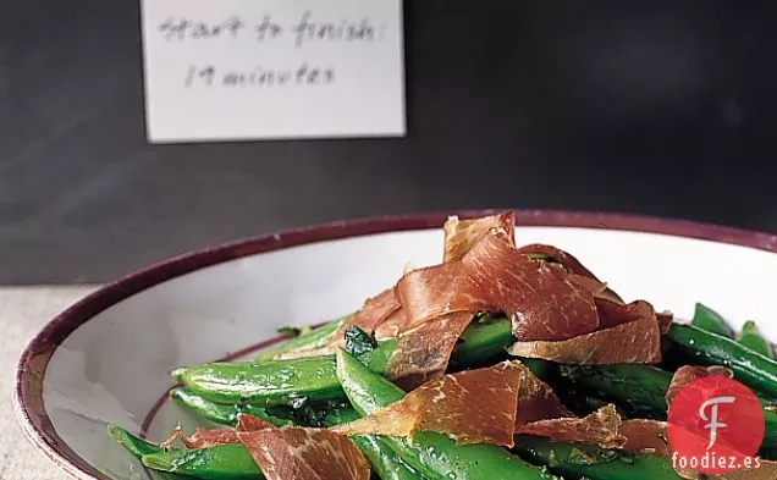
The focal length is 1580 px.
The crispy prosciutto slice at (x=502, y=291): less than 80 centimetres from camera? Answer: Yes.
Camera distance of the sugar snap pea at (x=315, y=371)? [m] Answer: 0.382
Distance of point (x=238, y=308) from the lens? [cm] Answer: 46.6
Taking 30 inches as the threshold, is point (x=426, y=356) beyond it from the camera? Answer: No.
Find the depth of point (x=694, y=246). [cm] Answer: 46.4
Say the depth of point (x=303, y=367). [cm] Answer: 38.5
